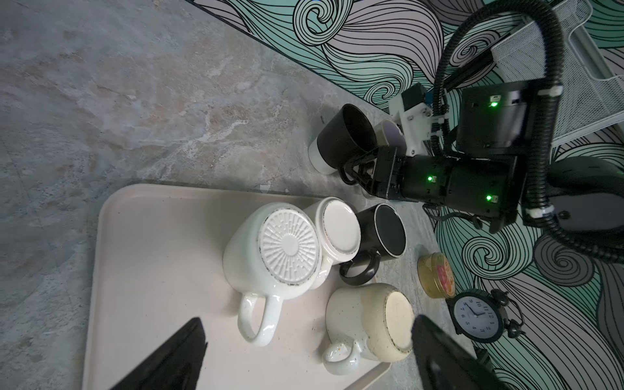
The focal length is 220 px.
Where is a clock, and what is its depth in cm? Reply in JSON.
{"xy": [477, 309], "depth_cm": 51.8}
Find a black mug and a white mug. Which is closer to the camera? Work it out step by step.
Black mug: at (384, 240), depth ≈ 30.9 cm
White mug: at (271, 256), depth ≈ 20.3 cm
Compare the depths: 20.3 < 30.9
Closer to the camera: white mug
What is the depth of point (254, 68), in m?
0.414
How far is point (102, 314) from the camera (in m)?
0.184
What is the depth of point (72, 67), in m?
0.236
